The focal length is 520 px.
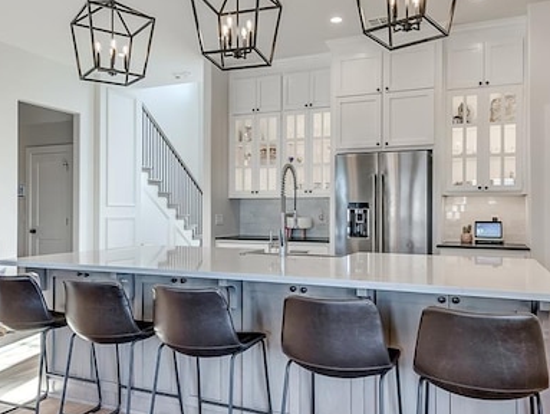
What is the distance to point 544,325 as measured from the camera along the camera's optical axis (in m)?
2.17

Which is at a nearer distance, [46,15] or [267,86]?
[46,15]

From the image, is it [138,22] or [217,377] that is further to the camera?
[138,22]

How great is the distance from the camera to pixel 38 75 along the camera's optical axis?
5795mm

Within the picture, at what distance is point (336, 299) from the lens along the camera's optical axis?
2170 mm

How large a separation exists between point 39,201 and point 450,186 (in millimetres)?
5681

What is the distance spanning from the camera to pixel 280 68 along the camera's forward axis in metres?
5.98

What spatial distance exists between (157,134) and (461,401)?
6216 mm

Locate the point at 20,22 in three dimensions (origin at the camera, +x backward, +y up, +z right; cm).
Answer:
(-473, 174, -239)

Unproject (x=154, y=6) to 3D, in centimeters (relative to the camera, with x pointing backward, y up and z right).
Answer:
(-435, 173, -104)

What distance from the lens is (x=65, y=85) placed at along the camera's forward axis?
618 cm

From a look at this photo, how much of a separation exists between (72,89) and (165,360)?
4407 millimetres

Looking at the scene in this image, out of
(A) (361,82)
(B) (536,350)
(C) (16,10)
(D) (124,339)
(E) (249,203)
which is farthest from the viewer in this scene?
(E) (249,203)

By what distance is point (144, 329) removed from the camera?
108 inches

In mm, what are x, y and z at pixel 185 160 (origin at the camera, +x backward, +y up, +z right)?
(-8250, 758, -1426)

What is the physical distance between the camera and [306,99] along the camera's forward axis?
586 cm

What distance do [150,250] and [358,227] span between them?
2.21 meters

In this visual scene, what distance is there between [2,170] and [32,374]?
97.0 inches

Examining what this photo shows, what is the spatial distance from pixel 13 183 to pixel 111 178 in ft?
4.77

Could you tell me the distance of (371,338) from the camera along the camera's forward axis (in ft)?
7.00

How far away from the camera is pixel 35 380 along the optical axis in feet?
12.3

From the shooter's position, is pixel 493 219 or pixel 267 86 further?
pixel 267 86

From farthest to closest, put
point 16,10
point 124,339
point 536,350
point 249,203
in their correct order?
point 249,203 > point 16,10 > point 124,339 > point 536,350
